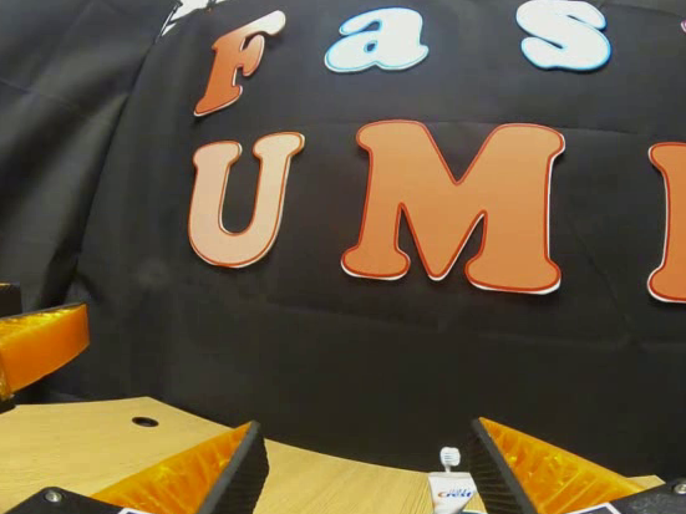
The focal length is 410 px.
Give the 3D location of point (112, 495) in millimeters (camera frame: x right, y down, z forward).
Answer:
(-70, 80, 82)

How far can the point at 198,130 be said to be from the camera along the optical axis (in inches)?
35.77

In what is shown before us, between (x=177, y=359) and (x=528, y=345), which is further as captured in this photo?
(x=177, y=359)

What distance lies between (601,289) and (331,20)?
0.87 metres

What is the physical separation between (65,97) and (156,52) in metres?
0.35

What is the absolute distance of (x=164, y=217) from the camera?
2.960 ft

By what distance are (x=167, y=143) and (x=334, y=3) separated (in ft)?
1.95

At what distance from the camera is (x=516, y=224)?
22.85 inches

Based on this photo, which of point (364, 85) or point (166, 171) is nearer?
point (364, 85)

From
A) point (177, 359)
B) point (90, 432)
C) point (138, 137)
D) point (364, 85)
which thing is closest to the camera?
point (90, 432)

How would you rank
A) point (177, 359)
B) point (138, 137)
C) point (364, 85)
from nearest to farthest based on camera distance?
point (364, 85) < point (177, 359) < point (138, 137)

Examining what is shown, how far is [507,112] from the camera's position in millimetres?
607

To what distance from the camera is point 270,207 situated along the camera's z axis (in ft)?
2.53

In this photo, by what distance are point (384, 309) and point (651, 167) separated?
540mm

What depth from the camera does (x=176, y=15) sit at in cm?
103.0

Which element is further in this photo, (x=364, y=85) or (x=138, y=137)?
(x=138, y=137)

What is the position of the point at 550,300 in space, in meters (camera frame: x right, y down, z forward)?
(0.320, 0.077, 0.551)

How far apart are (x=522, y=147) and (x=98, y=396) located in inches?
45.23

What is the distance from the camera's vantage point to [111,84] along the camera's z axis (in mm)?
891

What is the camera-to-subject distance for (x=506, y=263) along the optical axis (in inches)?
22.94

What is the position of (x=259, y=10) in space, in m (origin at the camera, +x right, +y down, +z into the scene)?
(-0.248, -0.790, 0.907)

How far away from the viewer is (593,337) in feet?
1.70

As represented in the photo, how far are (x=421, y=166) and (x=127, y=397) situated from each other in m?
0.93
